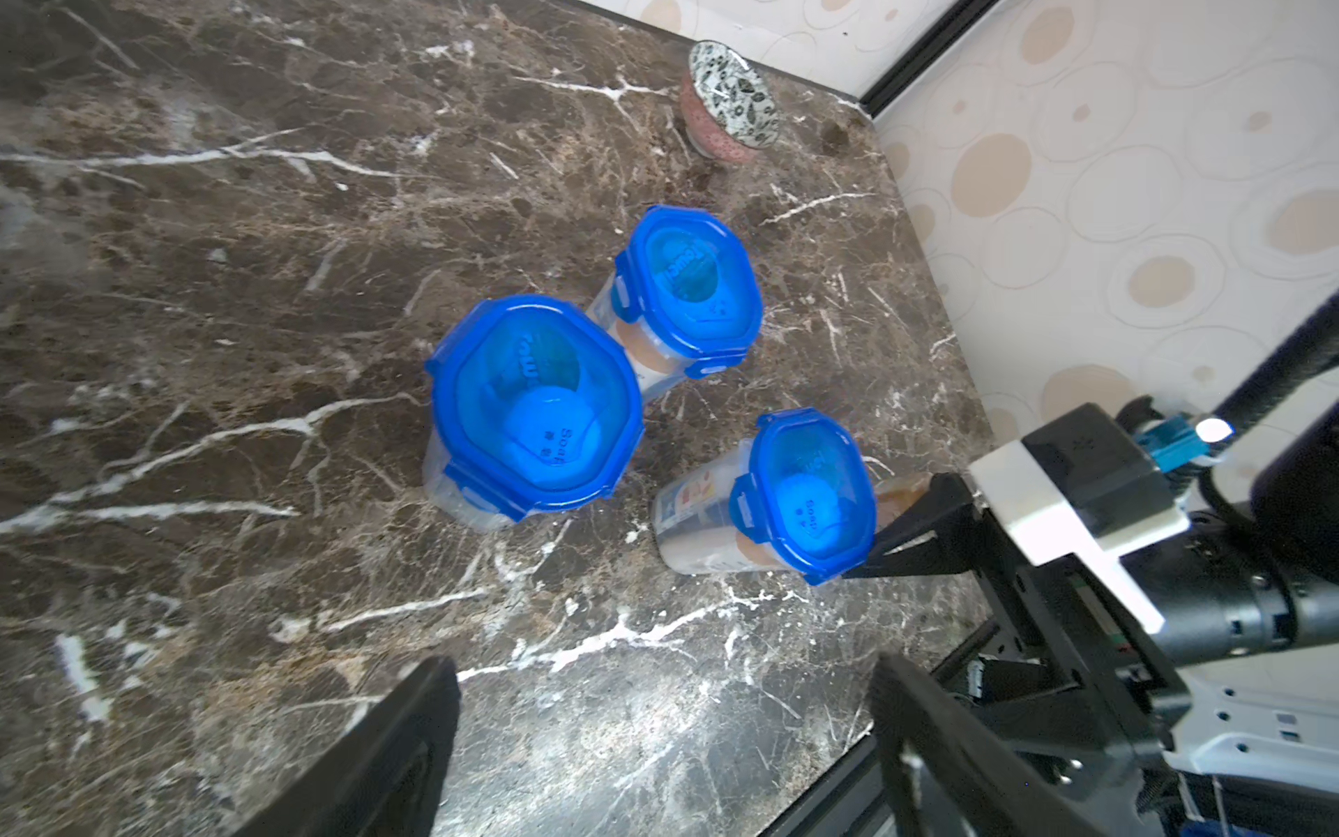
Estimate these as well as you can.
> How far should the jaws open to grab the lid at x=537, y=399?
3.3 inches
